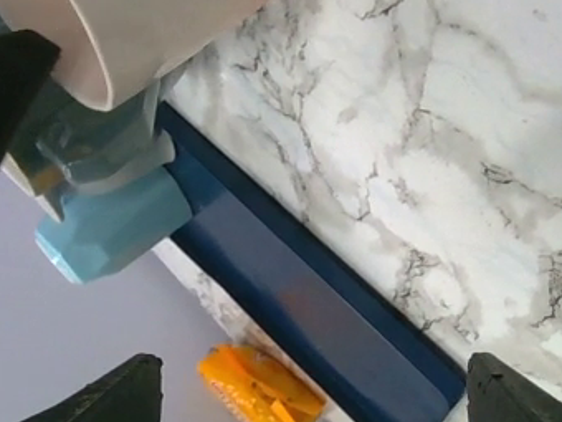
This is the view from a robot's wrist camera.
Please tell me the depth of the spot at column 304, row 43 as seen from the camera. 27.8 cm.
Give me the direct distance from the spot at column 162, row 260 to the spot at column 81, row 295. 11.3 cm.
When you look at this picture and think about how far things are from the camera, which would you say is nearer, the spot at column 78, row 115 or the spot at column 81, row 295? The spot at column 78, row 115.
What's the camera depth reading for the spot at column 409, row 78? 23.8 cm.
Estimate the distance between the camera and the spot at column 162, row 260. 82.3 cm.
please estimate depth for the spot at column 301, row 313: 51.2 cm.
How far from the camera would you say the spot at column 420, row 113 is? 24.6 cm.
